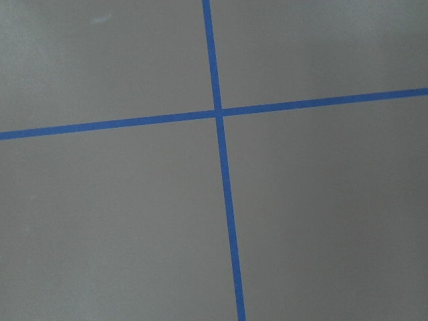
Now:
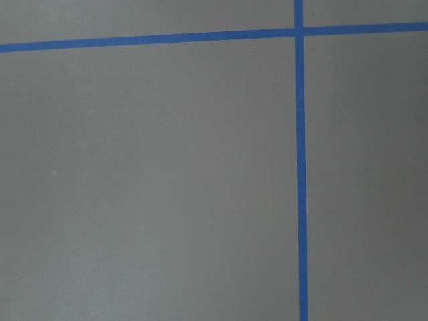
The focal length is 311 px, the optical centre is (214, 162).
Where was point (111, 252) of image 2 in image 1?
out of view
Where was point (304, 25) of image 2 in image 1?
[222, 107]
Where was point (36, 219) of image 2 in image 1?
out of view
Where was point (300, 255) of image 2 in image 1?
[239, 312]
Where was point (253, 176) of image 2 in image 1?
[190, 244]
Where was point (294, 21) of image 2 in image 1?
[213, 104]
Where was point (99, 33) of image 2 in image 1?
[37, 124]
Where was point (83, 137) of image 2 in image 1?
[27, 221]
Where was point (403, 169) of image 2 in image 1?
[320, 225]
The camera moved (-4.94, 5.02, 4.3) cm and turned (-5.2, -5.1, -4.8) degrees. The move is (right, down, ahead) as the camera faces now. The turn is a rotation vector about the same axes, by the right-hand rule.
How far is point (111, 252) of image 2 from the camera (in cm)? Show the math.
Same point in image 1: out of view, so can't triangulate
Depth by eye ≈ 38.9 cm
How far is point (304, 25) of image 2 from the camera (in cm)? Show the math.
Same point in image 1: (222, 107)
Lens distortion: small
With the camera's turn undone = (222, 107) rotated by (5.2, 5.1, 4.8) degrees = (256, 79)
Parallax in y = 79 − 25 = 54 px
Pixels from centre = 79 − 162 = -83 px
Depth = (focal length × move down − pixels from centre × move ahead) / parallax = (311 × 5.02 − (-83) × 4.3) / 54 = (1561.22 − (-356.9)) / 54 = 1918.12 / 54 = 35.5 cm
